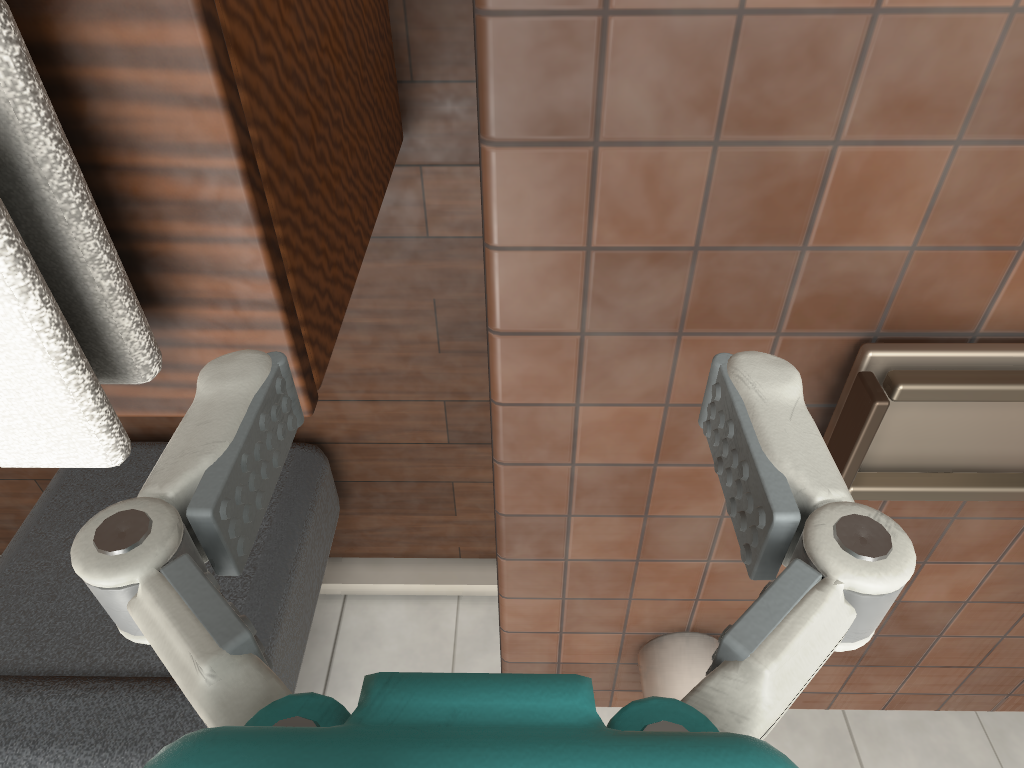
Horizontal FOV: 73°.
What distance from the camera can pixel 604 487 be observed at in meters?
0.438

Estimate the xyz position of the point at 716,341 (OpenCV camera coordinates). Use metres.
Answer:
(0.106, -0.022, 0.360)

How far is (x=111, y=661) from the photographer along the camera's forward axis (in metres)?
1.139

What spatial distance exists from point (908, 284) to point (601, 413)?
166 millimetres

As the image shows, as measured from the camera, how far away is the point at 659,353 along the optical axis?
0.366m

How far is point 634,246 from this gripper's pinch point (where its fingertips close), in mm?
221

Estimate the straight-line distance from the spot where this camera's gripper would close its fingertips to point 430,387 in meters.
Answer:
1.336

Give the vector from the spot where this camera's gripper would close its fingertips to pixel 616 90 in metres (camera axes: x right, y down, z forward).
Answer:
(0.044, -0.117, 0.157)

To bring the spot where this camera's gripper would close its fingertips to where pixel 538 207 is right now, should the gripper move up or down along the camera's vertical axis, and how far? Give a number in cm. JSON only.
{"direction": "up", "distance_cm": 7.9}

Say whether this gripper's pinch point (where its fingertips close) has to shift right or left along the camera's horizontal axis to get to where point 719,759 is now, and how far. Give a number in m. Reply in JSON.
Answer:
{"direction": "right", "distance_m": 0.019}

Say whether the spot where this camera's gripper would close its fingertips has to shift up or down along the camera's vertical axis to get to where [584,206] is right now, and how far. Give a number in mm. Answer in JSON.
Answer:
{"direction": "up", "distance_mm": 79}

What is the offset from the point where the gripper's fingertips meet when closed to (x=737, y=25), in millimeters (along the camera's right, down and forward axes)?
(87, -134, 141)

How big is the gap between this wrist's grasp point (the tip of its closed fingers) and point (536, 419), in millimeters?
280

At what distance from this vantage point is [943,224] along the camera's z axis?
0.314m

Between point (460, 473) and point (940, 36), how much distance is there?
1430mm

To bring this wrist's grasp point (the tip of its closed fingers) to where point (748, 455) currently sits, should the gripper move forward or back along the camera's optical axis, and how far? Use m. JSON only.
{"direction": "back", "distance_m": 0.022}

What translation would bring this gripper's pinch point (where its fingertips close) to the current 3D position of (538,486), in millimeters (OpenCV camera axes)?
(19, 65, 318)

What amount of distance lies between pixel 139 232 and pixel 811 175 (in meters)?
0.449

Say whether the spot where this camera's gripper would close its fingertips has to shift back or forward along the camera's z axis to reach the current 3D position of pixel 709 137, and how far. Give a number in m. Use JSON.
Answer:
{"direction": "forward", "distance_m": 0.169}

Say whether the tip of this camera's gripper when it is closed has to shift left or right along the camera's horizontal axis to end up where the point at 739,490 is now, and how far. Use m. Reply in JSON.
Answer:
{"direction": "right", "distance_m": 0.035}
